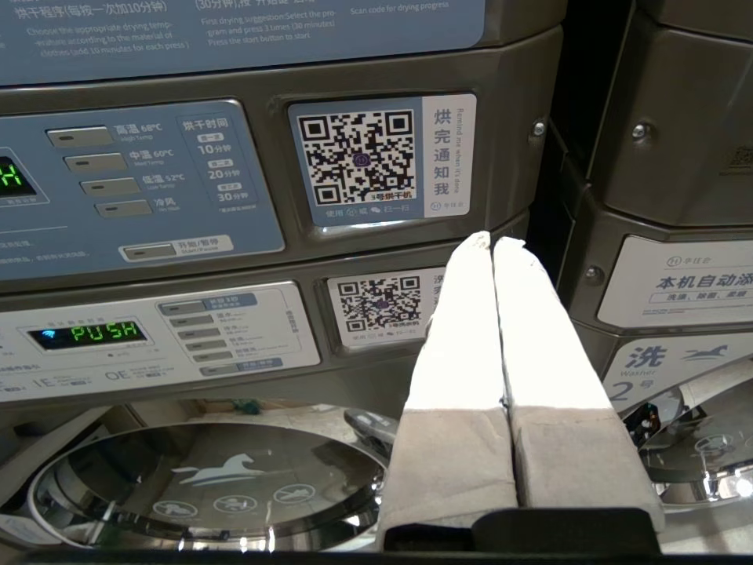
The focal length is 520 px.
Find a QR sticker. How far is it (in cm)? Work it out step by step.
Pixel: (381, 161)
Opposite edges: (300, 168), (473, 157)
Size in the image = √((473 − 300)² + (168 − 157)²) = 173 px
True size ≈ 10.0 cm
Distance = focal length × true size ÷ size in the image = 520 × 10.0 ÷ 173 = 30.1 cm
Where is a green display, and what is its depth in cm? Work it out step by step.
Pixel: (91, 333)
Opposite edges: (34, 340), (141, 330)
Size in the image = √((141 − 34)² + (340 − 330)²) = 107 px
True size ≈ 7.2 cm
Distance = focal length × true size ÷ size in the image = 520 × 7.2 ÷ 107 = 35.0 cm
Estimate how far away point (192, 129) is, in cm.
25.9
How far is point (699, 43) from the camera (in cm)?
27.6
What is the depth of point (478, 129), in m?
0.29
